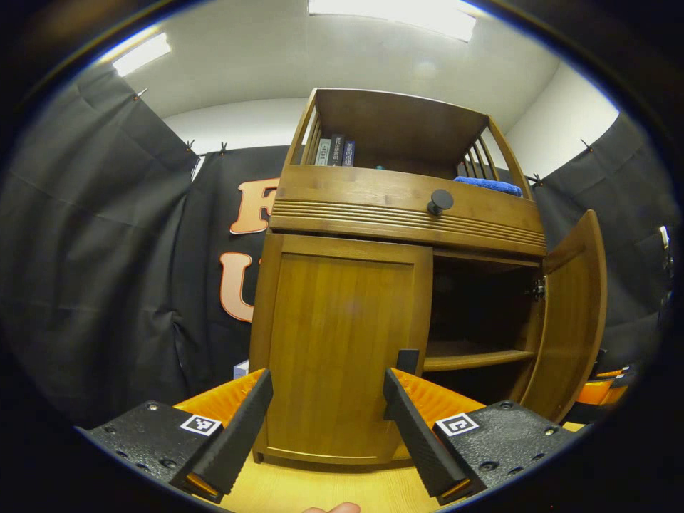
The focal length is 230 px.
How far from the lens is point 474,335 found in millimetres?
578

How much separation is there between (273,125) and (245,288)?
1295 millimetres

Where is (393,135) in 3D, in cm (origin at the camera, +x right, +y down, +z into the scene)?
(18.6, -47.9, 68.3)

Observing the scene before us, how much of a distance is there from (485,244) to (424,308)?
16.7cm

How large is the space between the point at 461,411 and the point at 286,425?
0.379m

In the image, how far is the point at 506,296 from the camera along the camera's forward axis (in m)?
0.463

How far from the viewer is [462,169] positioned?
0.745m

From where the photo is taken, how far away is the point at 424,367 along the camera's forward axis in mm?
318

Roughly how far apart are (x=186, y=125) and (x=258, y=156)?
1.383 m

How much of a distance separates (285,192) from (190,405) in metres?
0.376

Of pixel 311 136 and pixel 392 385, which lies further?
pixel 311 136

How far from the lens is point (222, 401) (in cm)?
8.6

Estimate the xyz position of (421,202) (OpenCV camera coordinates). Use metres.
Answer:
(0.138, -0.105, 0.368)

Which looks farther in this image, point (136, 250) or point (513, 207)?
point (136, 250)

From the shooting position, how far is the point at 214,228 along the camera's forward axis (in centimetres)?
89.8

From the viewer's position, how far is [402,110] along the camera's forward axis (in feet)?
1.837

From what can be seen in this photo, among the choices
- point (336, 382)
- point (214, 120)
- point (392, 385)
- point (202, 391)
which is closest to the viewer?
point (392, 385)

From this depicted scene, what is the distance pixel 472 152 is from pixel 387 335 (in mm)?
795

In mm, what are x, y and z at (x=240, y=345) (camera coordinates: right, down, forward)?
(-418, 423, 814)

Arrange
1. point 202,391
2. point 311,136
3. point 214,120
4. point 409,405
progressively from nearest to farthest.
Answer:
1. point 409,405
2. point 311,136
3. point 202,391
4. point 214,120

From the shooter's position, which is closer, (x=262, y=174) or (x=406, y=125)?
(x=406, y=125)

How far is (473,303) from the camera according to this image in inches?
24.75

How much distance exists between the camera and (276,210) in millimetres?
366
